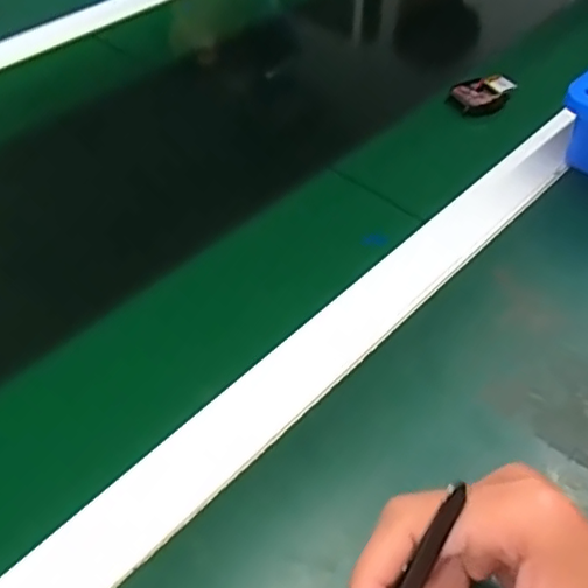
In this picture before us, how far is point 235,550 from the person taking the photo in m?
0.318

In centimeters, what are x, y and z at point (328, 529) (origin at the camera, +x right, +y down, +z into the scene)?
(1.6, 11.2, 32.6)

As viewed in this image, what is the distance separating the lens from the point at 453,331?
0.400 meters

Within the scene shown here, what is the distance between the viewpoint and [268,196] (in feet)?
4.509

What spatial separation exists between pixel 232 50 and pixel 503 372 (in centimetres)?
104.5

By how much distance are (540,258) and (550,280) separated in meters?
0.019

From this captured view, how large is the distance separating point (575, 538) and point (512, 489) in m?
0.025

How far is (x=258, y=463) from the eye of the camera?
345 millimetres

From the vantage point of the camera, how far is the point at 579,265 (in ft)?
1.506

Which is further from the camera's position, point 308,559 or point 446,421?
point 446,421

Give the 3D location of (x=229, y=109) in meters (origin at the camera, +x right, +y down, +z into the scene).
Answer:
(-0.127, -0.362, 1.319)

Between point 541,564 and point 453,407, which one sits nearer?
point 541,564

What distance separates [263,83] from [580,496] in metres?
1.144

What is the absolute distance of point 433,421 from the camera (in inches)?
14.31

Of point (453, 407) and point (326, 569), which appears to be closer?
point (326, 569)

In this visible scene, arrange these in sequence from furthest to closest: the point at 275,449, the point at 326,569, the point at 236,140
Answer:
the point at 236,140 > the point at 275,449 > the point at 326,569

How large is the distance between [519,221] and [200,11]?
1.112 m

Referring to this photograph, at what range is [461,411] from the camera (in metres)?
0.369

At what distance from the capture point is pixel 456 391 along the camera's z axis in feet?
1.230

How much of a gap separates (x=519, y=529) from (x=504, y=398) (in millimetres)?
154

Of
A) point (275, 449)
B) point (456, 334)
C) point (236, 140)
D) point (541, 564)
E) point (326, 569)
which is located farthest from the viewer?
point (236, 140)

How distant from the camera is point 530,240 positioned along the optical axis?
46.1 centimetres

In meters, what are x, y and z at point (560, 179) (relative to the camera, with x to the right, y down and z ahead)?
(0.200, -0.086, 0.508)
